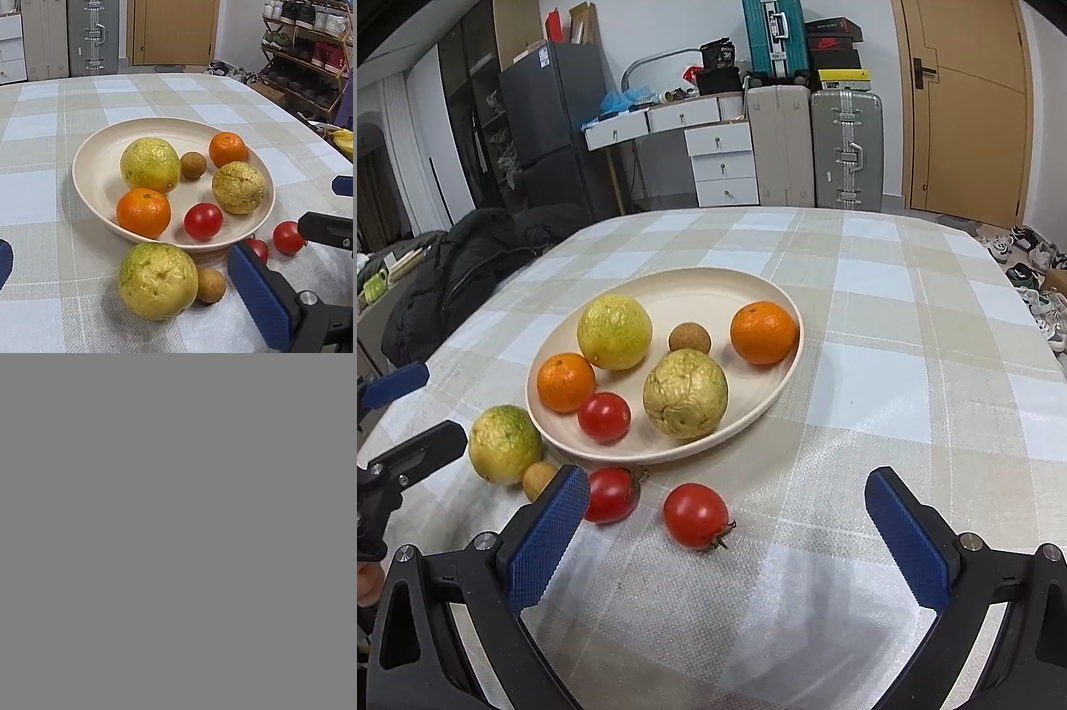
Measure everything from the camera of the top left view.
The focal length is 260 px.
Operator: Compare the green-yellow guava at pixel (157, 280) with the brown longan at pixel (210, 285): which one is closer to the camera? Use a full sentence.
Robot: Between the green-yellow guava at pixel (157, 280) and the brown longan at pixel (210, 285), the one closer to the camera is the green-yellow guava.
Operator: Compare point (123, 243) with point (305, 108): which one is closer to the camera? Use a full sentence.
Robot: Between point (123, 243) and point (305, 108), the one closer to the camera is point (123, 243).
Operator: Compare the shoe rack at pixel (307, 42) with the cream plate at pixel (101, 151): which one is closer to the camera? Use a full sentence.
Robot: Between the shoe rack at pixel (307, 42) and the cream plate at pixel (101, 151), the one closer to the camera is the cream plate.
Operator: Compare point (328, 252) with point (339, 167): which one is closer to the camera? Use a full sentence.
Robot: Between point (328, 252) and point (339, 167), the one closer to the camera is point (328, 252).
Operator: Compare point (251, 92) with point (221, 282): which one is closer to the camera? Use a full sentence.
Robot: Between point (251, 92) and point (221, 282), the one closer to the camera is point (221, 282).
